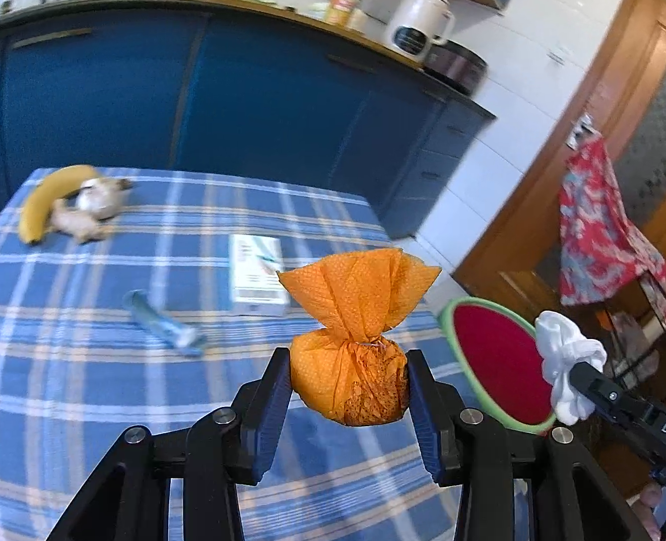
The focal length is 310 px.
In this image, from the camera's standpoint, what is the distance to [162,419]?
0.17 metres

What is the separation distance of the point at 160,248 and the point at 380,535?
0.32 m

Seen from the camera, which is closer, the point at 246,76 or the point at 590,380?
the point at 590,380

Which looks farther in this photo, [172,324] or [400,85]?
[400,85]

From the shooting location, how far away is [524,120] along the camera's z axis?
3.455 ft

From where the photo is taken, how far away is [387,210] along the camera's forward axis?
1.27 meters

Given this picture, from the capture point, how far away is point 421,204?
1.41 metres

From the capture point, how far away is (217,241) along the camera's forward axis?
0.32 m

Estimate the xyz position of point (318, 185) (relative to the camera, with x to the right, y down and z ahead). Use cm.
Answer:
(-4.6, -25.7, 91.2)

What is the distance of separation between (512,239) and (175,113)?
133.1cm

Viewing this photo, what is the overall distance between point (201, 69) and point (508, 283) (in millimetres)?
1409

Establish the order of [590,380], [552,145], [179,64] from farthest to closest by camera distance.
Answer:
1. [552,145]
2. [179,64]
3. [590,380]

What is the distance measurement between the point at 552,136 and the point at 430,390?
4.512ft

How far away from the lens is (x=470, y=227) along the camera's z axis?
4.568 feet

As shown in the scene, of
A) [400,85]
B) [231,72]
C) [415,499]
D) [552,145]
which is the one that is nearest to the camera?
[415,499]

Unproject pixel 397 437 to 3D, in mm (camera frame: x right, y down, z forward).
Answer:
(52, 139, 227)

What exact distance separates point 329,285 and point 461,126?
1.29 meters

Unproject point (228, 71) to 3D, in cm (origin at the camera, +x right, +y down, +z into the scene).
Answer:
(-21.0, -38.8, 49.4)

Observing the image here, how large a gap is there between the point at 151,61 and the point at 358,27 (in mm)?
718

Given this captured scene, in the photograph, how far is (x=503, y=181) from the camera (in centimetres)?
121.1

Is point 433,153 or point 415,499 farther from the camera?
point 433,153

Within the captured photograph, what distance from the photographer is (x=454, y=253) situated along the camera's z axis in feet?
4.89

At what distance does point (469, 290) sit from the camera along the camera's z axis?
1439 mm
